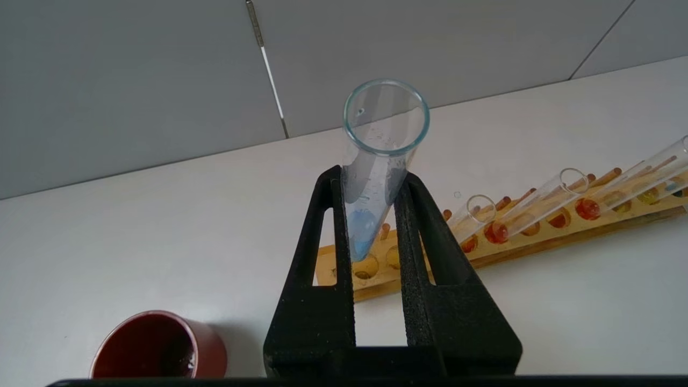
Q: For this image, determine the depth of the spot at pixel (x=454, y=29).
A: 14.1 inches.
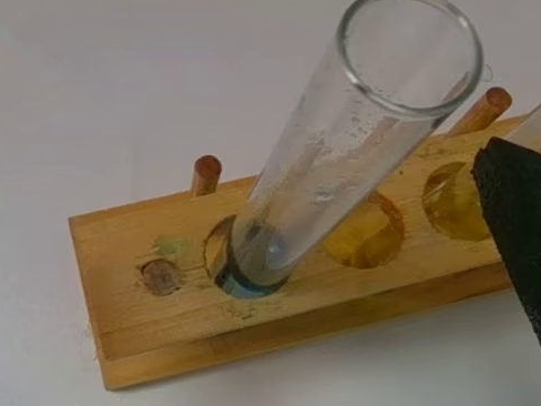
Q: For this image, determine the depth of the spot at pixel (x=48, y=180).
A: 10.9 inches.
